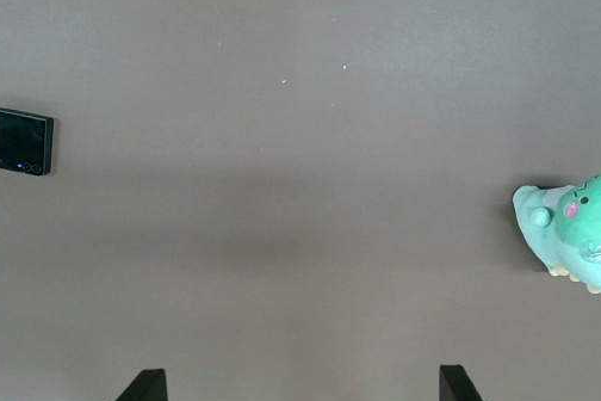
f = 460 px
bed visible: No.
